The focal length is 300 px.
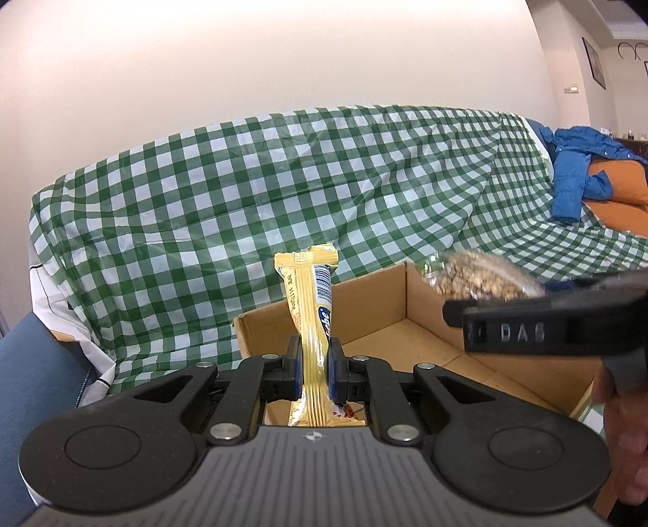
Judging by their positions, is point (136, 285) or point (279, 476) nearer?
point (279, 476)

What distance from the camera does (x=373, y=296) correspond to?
45.1 cm

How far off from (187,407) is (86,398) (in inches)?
18.39

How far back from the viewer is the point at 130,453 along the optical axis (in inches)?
1.80

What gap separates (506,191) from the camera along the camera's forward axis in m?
0.852

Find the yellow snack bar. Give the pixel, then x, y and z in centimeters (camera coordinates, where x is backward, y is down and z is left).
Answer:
[310,307], at (-15.0, 1.8, 0.3)

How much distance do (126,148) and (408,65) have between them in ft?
3.055

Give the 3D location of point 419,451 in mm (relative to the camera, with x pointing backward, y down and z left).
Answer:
(-53, 39, -22)

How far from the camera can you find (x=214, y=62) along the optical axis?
640 mm

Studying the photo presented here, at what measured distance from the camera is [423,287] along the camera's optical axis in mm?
437

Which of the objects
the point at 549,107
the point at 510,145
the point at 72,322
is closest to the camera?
the point at 72,322

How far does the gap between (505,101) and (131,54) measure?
4.909 ft

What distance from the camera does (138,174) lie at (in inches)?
21.11

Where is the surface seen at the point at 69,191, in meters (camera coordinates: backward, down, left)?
(-0.475, -0.172, 0.538)

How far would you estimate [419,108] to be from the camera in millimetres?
772

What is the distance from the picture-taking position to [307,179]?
64.6cm

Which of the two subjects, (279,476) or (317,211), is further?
(317,211)

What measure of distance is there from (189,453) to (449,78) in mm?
1275
